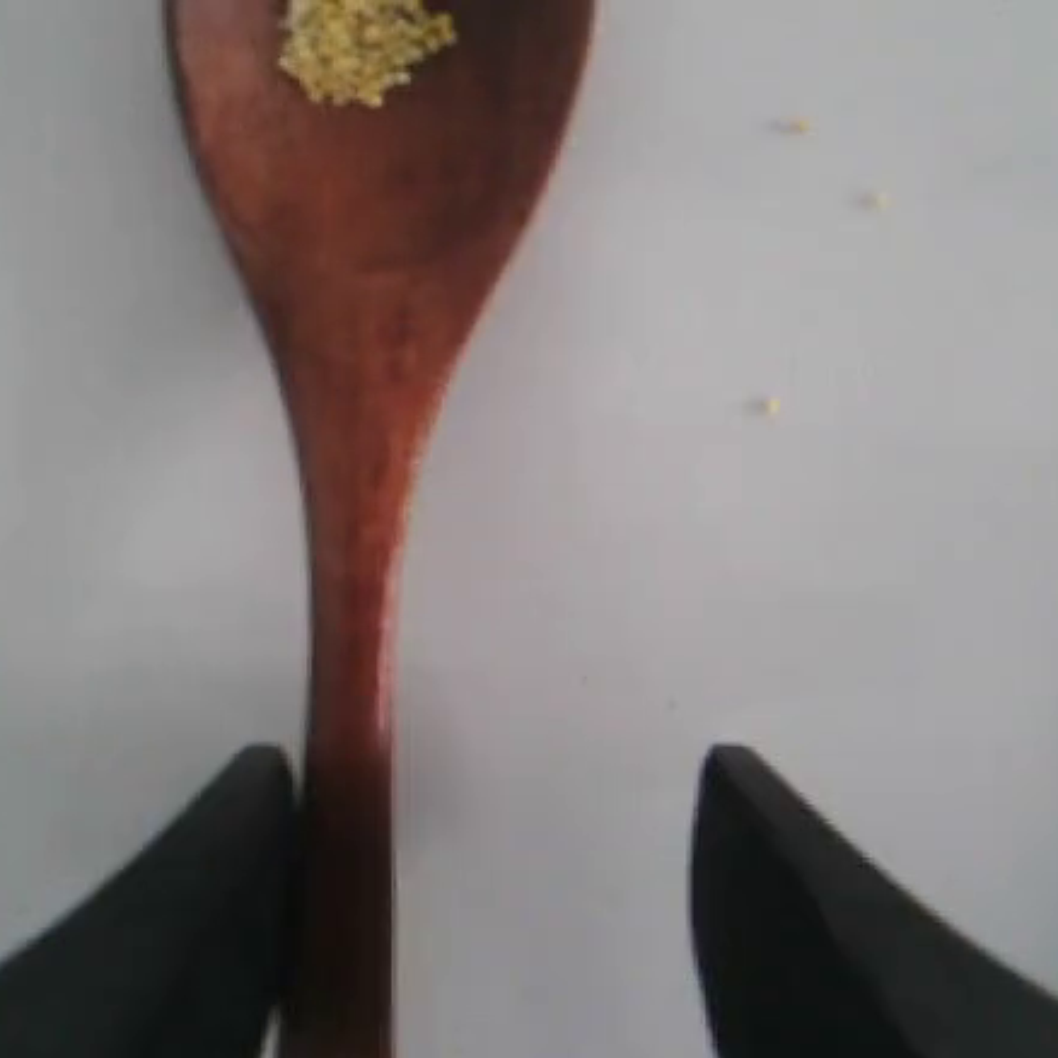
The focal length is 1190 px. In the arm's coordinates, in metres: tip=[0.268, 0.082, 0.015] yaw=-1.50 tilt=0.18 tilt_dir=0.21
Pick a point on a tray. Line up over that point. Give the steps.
Tray: pixel (897, 484)
Going straight down, the gripper lands at: (503, 748)
Error right in the picture ≈ 0.047 m
Error up in the picture ≈ 0.034 m
Picture right, in the arm's axes = (cos(yaw), sin(yaw)) = (cos(-1.50), sin(-1.50)) = (0.071, -0.997)
Picture up, in the arm's axes = (-sin(yaw), cos(yaw)) = (0.997, 0.071)
Move = error right · picture right + error up · picture up = 0.047 · (0.071, -0.997) + 0.034 · (0.997, 0.071) = (0.037, -0.044) m
Goal = tip + move = (0.268, 0.082) + (0.037, -0.044) = (0.305, 0.038) m
Length of the move = √(0.037² + (-0.044)²) = 0.057 m
Lined up to begin with (within 0.02 m)? 0.057 ≥ 0.02, so no
